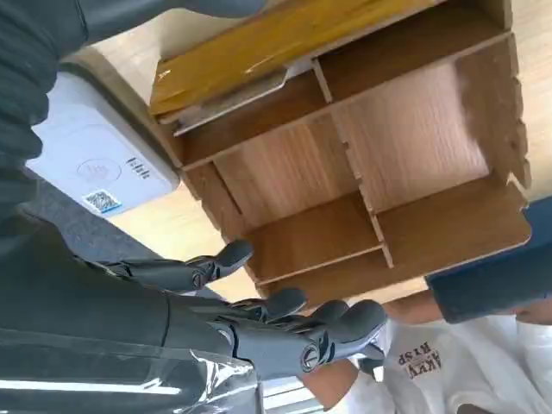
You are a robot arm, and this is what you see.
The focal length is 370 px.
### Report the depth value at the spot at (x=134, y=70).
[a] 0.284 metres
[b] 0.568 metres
a

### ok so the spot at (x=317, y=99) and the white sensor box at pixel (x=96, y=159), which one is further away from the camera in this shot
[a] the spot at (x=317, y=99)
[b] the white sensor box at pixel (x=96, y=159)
b

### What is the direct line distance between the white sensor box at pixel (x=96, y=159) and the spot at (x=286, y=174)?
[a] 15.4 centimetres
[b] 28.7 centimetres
a

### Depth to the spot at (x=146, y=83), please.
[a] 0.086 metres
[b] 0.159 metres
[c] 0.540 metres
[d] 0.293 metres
d

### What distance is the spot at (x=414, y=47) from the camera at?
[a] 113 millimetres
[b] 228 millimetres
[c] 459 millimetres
b

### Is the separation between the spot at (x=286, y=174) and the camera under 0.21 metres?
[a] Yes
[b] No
b

